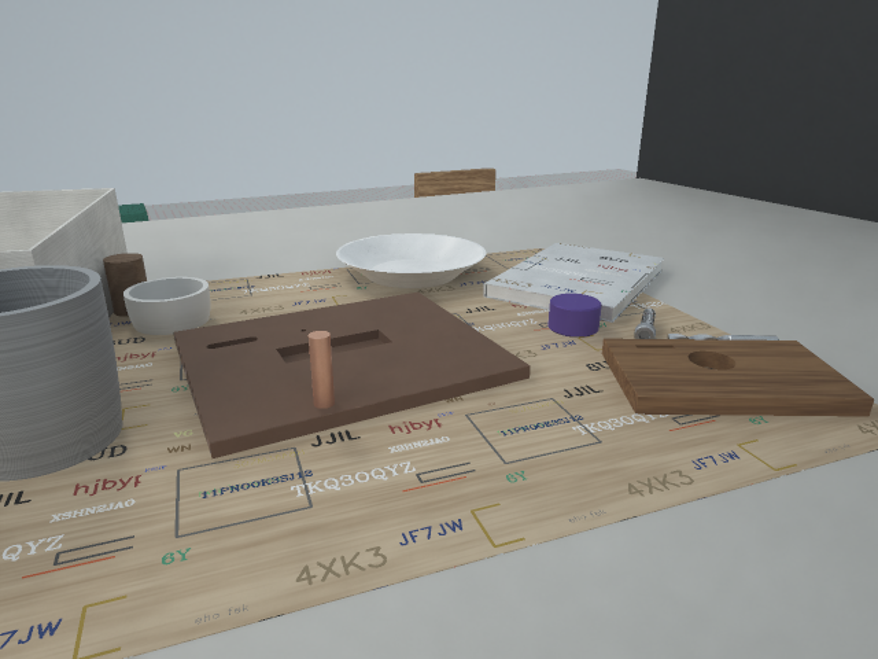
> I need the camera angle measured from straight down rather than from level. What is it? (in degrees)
68°.
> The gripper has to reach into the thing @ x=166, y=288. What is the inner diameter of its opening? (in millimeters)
55 millimeters.
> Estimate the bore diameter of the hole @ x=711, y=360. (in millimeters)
30 millimeters.
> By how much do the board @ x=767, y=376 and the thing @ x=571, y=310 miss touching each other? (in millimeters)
30 millimeters.
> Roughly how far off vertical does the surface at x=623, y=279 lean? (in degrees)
90°.
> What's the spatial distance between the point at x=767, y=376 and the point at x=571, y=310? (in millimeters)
140 millimeters.
